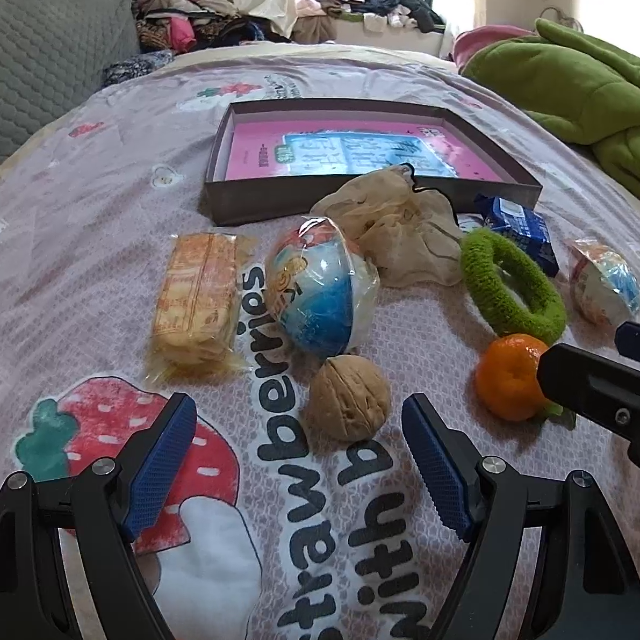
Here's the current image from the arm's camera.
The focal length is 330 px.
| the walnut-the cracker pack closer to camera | The walnut. |
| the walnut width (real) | 0.03 metres. |
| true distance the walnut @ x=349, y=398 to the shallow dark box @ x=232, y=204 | 0.17 metres. |
